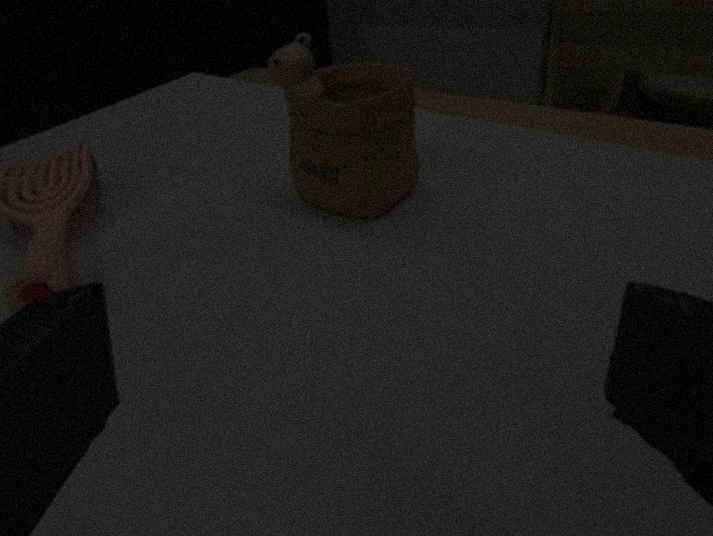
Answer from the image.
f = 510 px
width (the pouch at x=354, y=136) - 7.7 cm
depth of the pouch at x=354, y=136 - 28.9 cm
